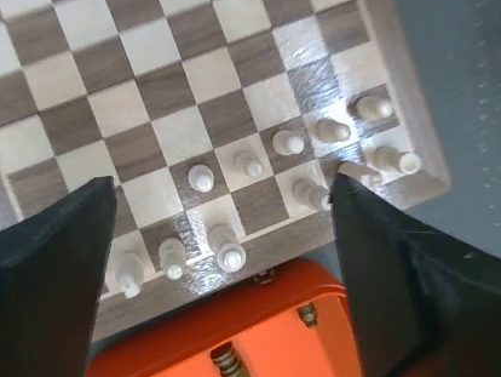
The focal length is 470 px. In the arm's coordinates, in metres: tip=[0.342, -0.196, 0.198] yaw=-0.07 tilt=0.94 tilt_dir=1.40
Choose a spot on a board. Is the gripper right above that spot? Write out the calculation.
Board: pixel (130, 9)
Where the gripper would land: (192, 173)
Gap right in the image ≈ -0.039 m
Gap up in the image ≈ 0.101 m
Image right, in the arm's axes = (cos(yaw), sin(yaw)) = (cos(-0.07), sin(-0.07)) = (0.998, -0.070)
Image up, in the arm's axes = (-sin(yaw), cos(yaw)) = (0.070, 0.998)
Move = gap right * image right + gap up * image up = -0.039 * (0.998, -0.070) + 0.101 * (0.070, 0.998) = (-0.032, 0.104) m
New position = tip + move = (0.342, -0.196) + (-0.032, 0.104) = (0.310, -0.092) m
Distance to move = sqrt((-0.032)^2 + 0.104^2) = 0.109 m
Lined up (within 0.02 m)? 0.109 >= 0.02, so no
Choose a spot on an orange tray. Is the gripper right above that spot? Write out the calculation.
Orange tray: pixel (280, 360)
Where the gripper would land: (192, 173)
Gap right in the image ≈ 0.062 m
Gap up in the image ≈ -0.132 m
Image right, in the arm's axes = (cos(yaw), sin(yaw)) = (cos(-0.07), sin(-0.07)) = (0.998, -0.070)
Image up, in the arm's axes = (-sin(yaw), cos(yaw)) = (0.070, 0.998)
Move = gap right * image right + gap up * image up = 0.062 * (0.998, -0.070) + (-0.132) * (0.070, 0.998) = (0.053, -0.136) m
New position = tip + move = (0.342, -0.196) + (0.053, -0.136) = (0.395, -0.332) m
Distance to move = sqrt(0.053^2 + (-0.136)^2) = 0.146 m
Lined up (within 0.02 m)? 0.146 >= 0.02, so no
